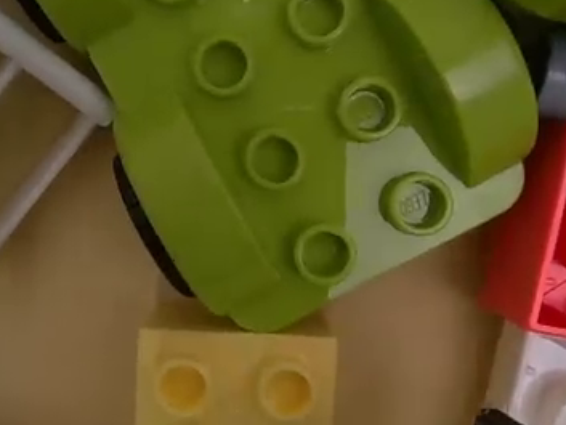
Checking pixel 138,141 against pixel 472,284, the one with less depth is pixel 138,141.
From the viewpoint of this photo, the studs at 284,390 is 103 mm away.
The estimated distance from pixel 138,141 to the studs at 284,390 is 47 mm.
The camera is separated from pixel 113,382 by 120 mm.
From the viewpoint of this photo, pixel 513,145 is 99 mm away.
